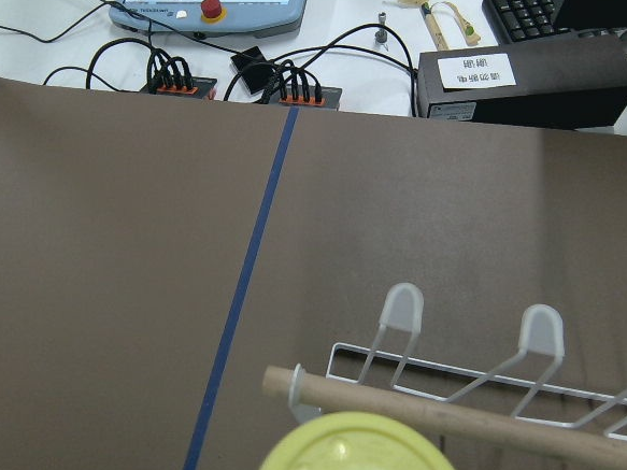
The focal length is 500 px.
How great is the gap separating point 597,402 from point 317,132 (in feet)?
1.106

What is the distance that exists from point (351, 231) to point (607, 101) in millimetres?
346

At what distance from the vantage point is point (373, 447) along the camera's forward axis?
151 mm

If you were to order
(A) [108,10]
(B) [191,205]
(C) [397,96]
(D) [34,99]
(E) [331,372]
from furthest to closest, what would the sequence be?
(A) [108,10]
(C) [397,96]
(D) [34,99]
(B) [191,205]
(E) [331,372]

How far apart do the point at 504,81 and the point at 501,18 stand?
0.170 m

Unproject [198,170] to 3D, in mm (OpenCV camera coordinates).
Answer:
(-116, -65, 501)

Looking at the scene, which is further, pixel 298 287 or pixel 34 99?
pixel 34 99

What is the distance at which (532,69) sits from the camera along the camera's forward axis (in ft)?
1.852

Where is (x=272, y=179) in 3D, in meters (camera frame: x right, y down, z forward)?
(-0.040, -0.055, 0.488)

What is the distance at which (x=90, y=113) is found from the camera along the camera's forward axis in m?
0.550

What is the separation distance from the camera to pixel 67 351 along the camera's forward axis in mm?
427

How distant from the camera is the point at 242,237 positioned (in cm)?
46.2

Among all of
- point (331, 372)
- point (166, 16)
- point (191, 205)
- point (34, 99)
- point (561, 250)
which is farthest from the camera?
point (166, 16)

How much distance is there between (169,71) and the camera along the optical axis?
0.646 m

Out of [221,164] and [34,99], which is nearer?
[221,164]

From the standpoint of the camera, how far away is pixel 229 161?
1.648 feet

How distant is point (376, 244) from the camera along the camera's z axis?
1.463ft

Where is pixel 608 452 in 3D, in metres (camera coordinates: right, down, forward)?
(0.119, 0.088, 0.202)

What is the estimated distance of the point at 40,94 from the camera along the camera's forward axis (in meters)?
0.571

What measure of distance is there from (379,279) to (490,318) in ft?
0.313

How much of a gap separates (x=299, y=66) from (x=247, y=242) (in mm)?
338

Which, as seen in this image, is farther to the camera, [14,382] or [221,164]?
[221,164]

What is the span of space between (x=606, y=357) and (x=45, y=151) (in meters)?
0.565
